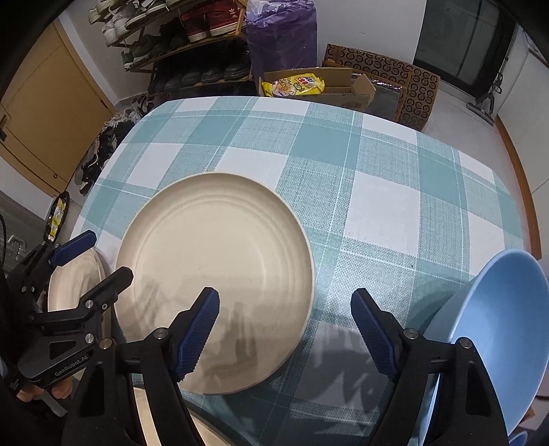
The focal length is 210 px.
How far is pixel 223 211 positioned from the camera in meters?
0.20

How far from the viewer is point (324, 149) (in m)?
0.22

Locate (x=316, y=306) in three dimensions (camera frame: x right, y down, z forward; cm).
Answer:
(2.7, 5.7, 16.5)

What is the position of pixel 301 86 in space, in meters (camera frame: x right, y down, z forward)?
(0.048, -0.431, 0.491)

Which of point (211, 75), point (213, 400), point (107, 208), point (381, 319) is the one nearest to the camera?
point (381, 319)

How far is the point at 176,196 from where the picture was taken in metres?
0.19

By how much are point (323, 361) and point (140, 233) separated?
0.21 metres

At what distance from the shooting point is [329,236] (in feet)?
0.60

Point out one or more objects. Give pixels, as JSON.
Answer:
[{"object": "light blue bowl", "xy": [504, 343]}]

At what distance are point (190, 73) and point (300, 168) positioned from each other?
89.9 centimetres

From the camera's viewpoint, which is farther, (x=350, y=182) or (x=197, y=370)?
(x=350, y=182)

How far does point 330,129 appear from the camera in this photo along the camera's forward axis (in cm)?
22.6

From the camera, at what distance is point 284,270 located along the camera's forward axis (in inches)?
6.58

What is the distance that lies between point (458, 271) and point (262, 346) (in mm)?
201

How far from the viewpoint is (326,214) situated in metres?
0.19

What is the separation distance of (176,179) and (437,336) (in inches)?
11.32

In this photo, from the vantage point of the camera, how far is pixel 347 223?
0.610ft

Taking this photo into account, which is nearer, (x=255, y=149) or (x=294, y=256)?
(x=294, y=256)
